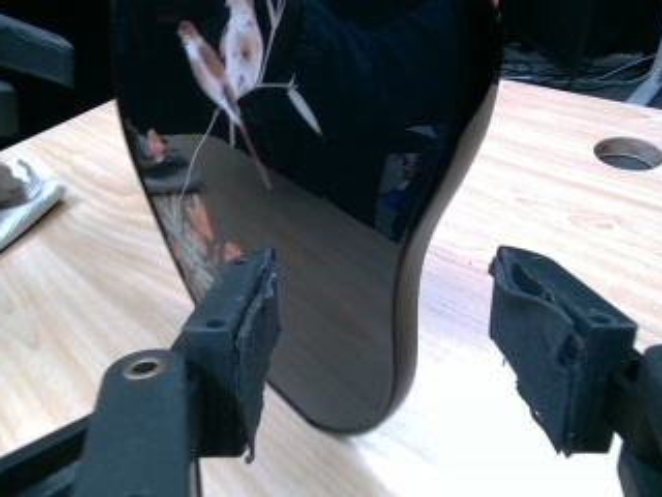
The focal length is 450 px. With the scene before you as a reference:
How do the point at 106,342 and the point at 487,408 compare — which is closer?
the point at 487,408

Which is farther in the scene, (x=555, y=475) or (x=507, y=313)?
(x=555, y=475)

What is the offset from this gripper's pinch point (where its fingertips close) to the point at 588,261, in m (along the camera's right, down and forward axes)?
(0.149, 0.000, 0.163)

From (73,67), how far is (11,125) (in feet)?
0.198

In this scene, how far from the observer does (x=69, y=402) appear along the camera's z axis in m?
0.254

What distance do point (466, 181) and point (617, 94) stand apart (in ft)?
5.505

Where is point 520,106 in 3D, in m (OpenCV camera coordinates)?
(0.182, -0.136, 0.425)

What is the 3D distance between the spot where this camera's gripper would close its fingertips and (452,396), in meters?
0.140

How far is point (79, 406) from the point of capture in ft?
0.826

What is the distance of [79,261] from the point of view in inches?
13.56

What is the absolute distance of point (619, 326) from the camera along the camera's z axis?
2.68 inches

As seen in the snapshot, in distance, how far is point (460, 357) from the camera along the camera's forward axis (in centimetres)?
24.0

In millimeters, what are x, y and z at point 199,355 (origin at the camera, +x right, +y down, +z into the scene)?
(-20, 17, 70)

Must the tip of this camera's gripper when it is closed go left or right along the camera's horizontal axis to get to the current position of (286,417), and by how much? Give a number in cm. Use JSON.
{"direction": "left", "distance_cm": 3.5}

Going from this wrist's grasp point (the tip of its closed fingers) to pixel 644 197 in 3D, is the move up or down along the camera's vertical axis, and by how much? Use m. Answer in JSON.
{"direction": "up", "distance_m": 0.045}

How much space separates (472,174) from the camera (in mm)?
356

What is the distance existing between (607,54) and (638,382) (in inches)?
86.74

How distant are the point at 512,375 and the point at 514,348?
0.509 feet

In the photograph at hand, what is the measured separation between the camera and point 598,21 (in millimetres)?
1633

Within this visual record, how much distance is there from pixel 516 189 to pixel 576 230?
0.187 feet

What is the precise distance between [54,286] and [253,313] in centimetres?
30.9

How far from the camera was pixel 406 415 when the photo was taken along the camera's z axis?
0.221 metres

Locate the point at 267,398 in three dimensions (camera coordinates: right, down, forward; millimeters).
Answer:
(-33, 79, 238)

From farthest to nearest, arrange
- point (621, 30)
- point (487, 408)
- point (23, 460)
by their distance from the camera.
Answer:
1. point (621, 30)
2. point (487, 408)
3. point (23, 460)

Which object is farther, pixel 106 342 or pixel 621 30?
pixel 621 30

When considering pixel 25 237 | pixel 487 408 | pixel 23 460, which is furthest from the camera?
pixel 25 237

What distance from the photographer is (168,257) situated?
0.335 meters
